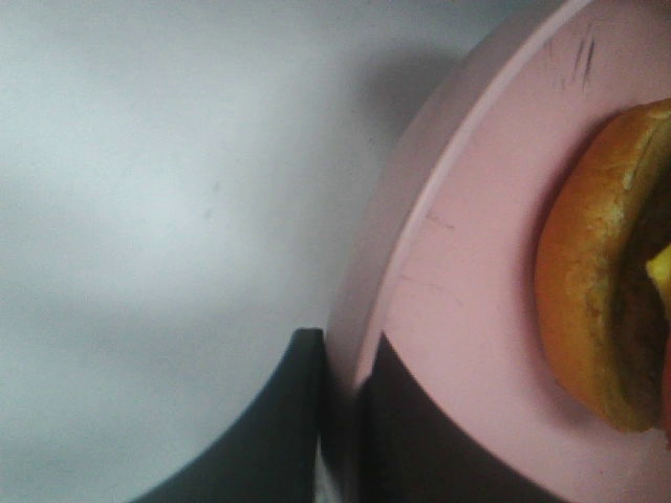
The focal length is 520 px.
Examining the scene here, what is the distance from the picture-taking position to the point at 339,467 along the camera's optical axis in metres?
0.09

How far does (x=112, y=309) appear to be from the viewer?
174mm

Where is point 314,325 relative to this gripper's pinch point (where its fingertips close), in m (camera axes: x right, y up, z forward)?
(-0.009, -0.009, 0.104)

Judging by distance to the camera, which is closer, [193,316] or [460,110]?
[460,110]

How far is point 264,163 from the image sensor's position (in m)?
0.19

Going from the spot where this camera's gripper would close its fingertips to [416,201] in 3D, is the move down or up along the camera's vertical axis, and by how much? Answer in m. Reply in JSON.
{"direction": "up", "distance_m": 0.036}

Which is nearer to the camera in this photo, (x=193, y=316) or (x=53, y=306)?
(x=53, y=306)

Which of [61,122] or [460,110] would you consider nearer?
[460,110]

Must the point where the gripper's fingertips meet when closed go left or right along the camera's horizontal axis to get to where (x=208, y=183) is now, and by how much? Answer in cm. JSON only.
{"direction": "left", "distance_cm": 4.4}

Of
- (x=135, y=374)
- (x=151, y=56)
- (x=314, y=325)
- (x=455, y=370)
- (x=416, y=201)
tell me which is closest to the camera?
(x=416, y=201)

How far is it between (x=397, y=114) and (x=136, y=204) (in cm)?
10.9

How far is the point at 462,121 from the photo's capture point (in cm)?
8.8

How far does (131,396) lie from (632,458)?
0.17 m

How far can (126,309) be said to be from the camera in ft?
0.58

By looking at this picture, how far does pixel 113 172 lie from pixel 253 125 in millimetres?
49

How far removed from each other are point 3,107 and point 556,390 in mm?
176

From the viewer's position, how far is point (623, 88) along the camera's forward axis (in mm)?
143

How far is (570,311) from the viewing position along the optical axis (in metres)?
0.14

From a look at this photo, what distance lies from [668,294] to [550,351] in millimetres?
37

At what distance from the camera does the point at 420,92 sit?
220mm

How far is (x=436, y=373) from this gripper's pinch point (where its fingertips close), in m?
0.03

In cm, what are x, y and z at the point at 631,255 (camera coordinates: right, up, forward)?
(7.4, -0.6, 13.3)

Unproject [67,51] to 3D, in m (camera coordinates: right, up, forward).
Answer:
(-0.075, 0.050, 0.147)

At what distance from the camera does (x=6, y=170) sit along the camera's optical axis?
0.482 feet

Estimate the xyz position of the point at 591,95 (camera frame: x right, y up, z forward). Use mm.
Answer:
(67, 36, 139)

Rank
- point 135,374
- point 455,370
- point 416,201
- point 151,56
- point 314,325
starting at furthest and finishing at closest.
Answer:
point 314,325, point 135,374, point 151,56, point 455,370, point 416,201

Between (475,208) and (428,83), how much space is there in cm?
10.4
